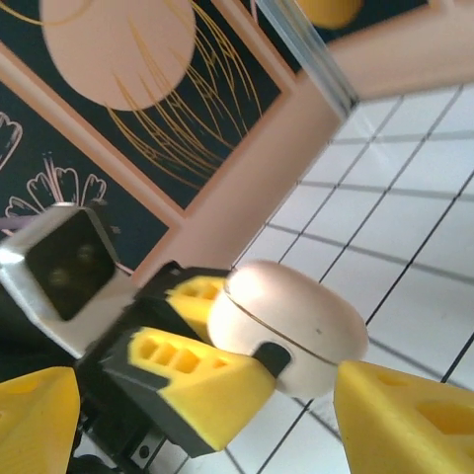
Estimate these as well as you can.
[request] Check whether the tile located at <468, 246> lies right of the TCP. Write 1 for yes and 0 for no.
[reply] 1
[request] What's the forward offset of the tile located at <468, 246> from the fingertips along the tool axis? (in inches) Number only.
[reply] 12
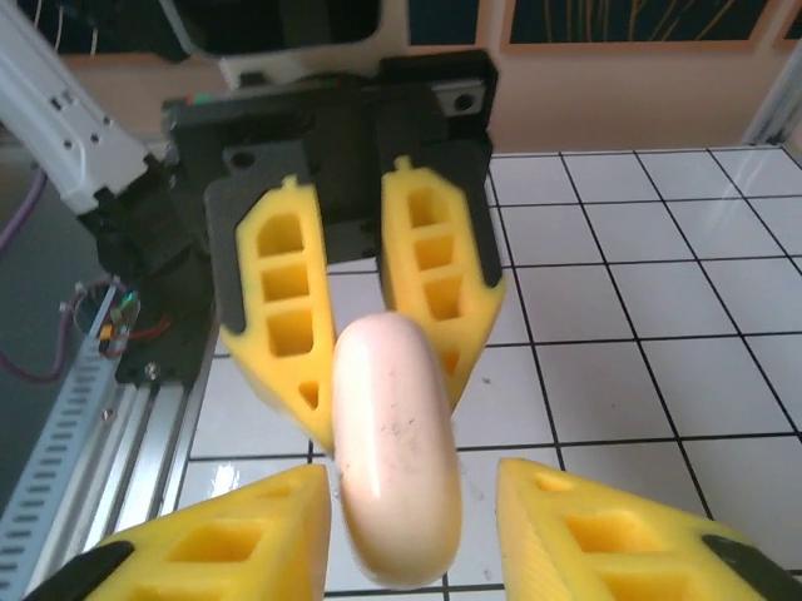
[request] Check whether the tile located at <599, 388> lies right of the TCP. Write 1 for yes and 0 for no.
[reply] 1
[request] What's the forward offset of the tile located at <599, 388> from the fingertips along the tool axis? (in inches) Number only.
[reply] 11
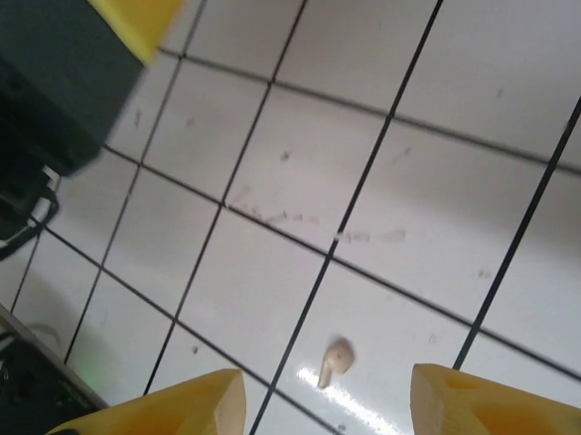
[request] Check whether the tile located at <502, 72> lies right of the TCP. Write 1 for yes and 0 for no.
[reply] 1
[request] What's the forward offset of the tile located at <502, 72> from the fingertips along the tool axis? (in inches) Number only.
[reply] 7
